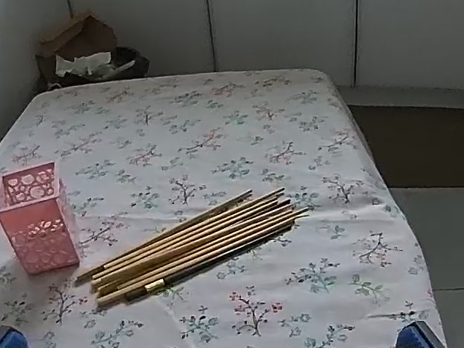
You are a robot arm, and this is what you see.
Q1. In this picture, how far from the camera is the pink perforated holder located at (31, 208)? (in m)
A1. The pink perforated holder located at (31, 208) sits about 0.440 m away.

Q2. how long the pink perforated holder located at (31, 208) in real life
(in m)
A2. Estimated 0.121 m.

